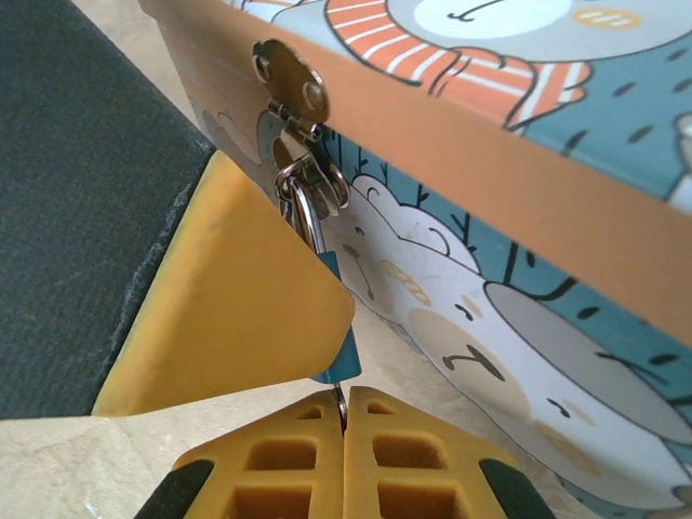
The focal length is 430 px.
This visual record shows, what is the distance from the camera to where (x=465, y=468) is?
6.2cm

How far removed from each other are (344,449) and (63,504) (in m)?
0.18

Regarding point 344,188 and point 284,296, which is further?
point 344,188

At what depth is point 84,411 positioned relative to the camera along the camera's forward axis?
49 millimetres

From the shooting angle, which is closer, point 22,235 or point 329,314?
point 22,235

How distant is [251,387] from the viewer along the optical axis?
6.5cm

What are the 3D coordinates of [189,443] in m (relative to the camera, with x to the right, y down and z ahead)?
(-0.061, 0.074, 0.167)

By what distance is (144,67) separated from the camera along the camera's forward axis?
30.5cm

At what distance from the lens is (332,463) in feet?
0.21

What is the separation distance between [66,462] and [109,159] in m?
0.20

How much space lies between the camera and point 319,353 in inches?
2.87

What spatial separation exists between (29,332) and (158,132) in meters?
0.03

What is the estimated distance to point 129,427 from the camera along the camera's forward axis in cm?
18.1

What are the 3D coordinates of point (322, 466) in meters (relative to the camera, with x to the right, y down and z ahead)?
(-0.003, 0.031, 0.063)

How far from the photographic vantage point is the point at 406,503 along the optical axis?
6.1 cm

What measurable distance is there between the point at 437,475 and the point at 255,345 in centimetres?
3.2

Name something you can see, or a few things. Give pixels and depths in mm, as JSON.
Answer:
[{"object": "padlock", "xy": [343, 348], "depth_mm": 81}]

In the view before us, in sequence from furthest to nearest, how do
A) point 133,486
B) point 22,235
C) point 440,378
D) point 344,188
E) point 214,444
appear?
point 133,486 > point 440,378 > point 344,188 > point 214,444 > point 22,235
